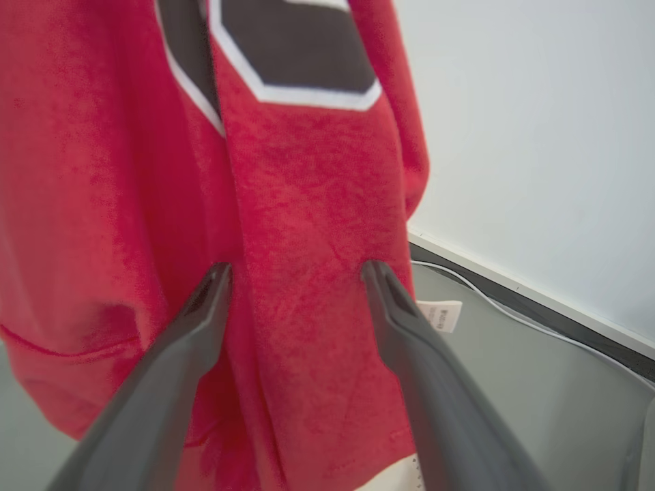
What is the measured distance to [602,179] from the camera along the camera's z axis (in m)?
0.450

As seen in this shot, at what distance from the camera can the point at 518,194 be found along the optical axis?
525 mm

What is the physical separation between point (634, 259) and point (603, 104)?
0.203m

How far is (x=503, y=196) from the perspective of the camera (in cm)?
54.0

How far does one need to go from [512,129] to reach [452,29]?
160 mm

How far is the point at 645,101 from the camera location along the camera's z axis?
0.391 meters

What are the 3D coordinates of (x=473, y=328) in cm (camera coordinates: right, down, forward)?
(25.4, 14.5, 62.1)

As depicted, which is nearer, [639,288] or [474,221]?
[639,288]

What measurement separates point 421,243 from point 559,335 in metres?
0.259

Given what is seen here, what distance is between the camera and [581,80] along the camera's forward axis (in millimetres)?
417

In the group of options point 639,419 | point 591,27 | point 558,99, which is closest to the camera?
point 591,27

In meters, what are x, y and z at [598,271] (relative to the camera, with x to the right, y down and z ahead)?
(0.373, 0.036, 0.503)

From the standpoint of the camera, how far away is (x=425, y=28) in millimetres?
497

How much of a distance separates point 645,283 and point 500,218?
0.191 meters

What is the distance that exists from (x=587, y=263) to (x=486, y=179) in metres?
0.179

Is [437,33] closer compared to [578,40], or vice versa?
[578,40]

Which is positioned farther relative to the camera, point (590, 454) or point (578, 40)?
point (590, 454)

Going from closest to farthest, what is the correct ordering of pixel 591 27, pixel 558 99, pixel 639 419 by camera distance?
pixel 591 27 → pixel 558 99 → pixel 639 419

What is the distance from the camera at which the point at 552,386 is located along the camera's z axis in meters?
0.552

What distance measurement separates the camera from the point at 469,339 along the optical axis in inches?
23.82

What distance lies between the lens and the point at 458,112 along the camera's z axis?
523 millimetres

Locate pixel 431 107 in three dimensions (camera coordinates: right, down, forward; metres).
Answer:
(0.162, -0.216, 0.546)

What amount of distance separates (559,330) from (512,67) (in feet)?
1.333
